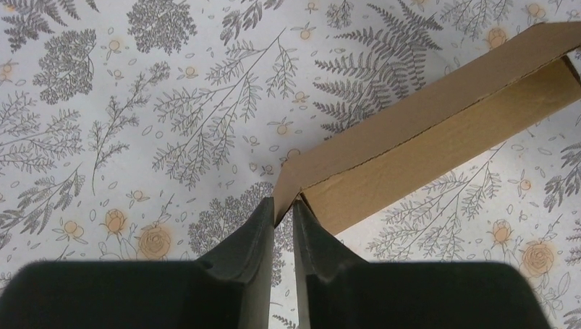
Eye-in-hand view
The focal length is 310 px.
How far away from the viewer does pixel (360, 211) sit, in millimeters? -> 178
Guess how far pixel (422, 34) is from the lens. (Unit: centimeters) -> 27.9
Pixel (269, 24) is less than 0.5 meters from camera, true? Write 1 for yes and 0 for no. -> 1
